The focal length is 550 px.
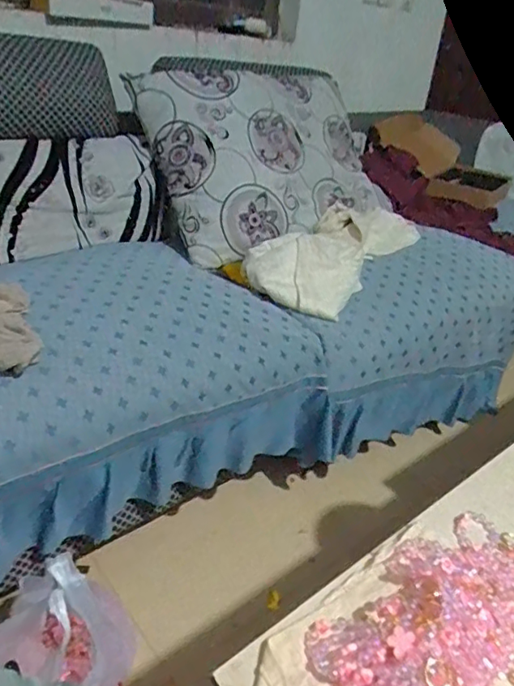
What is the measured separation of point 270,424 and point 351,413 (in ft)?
0.712

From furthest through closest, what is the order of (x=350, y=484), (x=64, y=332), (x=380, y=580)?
(x=350, y=484), (x=64, y=332), (x=380, y=580)

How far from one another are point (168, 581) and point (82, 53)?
3.909ft

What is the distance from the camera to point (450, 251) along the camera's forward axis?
1607mm

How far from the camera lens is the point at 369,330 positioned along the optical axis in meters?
1.271

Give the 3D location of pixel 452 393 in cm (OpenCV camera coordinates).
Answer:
(54.4, 14.1, 151.9)

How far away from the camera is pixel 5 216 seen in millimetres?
1218

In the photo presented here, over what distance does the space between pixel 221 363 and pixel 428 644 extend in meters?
0.671

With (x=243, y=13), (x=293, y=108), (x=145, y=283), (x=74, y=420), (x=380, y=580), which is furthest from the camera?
(x=243, y=13)

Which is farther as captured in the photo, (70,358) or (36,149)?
(36,149)

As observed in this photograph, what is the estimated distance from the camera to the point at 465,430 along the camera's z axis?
1.621 m

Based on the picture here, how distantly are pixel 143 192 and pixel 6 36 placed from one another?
52.6 centimetres

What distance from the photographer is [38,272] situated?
3.850 feet

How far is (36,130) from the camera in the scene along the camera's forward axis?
1244 mm

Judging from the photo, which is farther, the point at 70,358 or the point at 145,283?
the point at 145,283

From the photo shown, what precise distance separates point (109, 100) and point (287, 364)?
1.059 m

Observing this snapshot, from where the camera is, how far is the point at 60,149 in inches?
51.53

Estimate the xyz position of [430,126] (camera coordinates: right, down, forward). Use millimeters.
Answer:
(767, -957, 2420)

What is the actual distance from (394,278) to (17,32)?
979 millimetres

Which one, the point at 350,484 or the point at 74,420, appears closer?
the point at 74,420

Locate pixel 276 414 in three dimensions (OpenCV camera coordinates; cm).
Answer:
(4.2, 15.2, 115.7)

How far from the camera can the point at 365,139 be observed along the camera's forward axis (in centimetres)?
206.8

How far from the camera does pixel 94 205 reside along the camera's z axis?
135.9 centimetres
